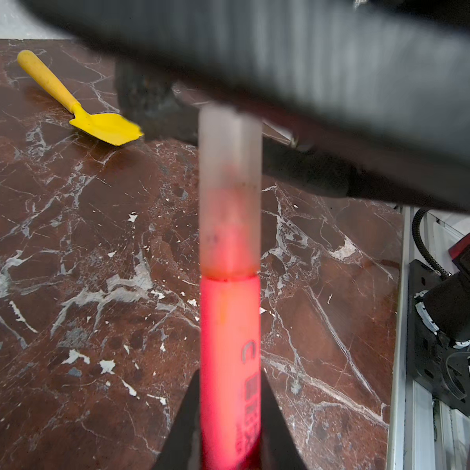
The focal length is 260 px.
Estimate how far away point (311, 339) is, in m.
0.265
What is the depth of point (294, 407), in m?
0.218
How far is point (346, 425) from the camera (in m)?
0.223
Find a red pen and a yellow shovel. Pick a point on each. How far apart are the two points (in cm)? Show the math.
Red pen: at (223, 433), depth ≈ 5.9 cm
Yellow shovel: at (109, 126), depth ≈ 35.9 cm
Gap across the image ≈ 24.3 cm
Depth gap = 35.9 - 5.9 = 30.0 cm
Distance = sqrt(gap across the image^2 + depth gap^2) = sqrt(24.3^2 + 30.0^2) = 38.6 cm
